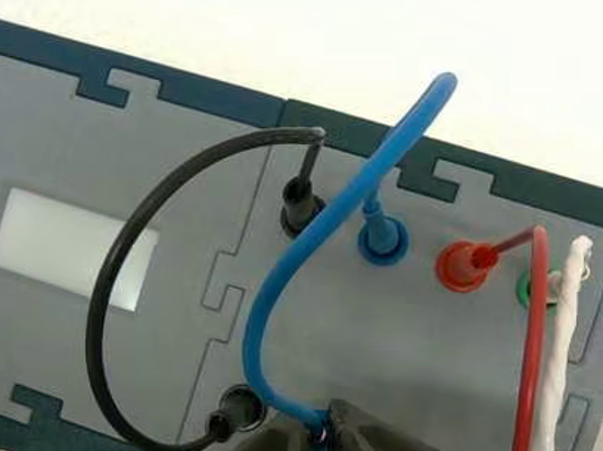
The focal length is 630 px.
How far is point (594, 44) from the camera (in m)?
0.25
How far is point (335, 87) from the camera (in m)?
0.26
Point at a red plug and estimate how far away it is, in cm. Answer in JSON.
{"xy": [466, 263], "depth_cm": 16.6}
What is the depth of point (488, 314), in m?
0.17
